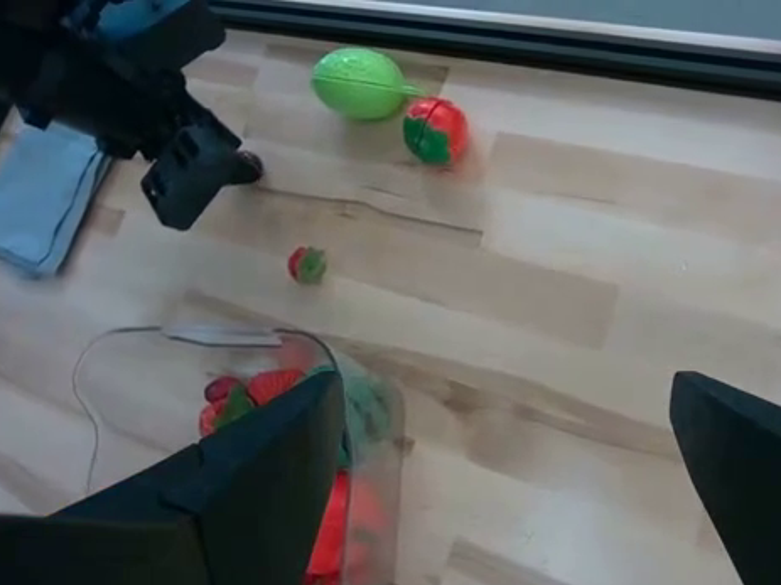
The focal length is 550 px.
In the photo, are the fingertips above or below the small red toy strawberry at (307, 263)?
In the photo, the fingertips are below the small red toy strawberry at (307, 263).
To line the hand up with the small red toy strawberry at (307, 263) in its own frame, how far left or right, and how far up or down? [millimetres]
The gripper should go 126 millimetres left and 55 millimetres down.
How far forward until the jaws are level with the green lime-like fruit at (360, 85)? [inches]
12 inches in the pointing direction.
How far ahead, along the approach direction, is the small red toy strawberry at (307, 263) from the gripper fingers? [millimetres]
Something like 275 millimetres.
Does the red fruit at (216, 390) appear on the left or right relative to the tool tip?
Easy: left.
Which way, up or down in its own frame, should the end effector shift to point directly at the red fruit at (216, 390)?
In the end effector's frame, pointing straight at the red fruit at (216, 390) requires the gripper to move down.
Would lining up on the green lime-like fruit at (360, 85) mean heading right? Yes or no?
no
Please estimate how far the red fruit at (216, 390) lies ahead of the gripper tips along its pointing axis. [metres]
About 0.24 metres, forward only.
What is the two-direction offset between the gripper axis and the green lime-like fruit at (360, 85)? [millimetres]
To center the green lime-like fruit at (360, 85) on the tool axis, the gripper moves 89 millimetres left and 62 millimetres up.
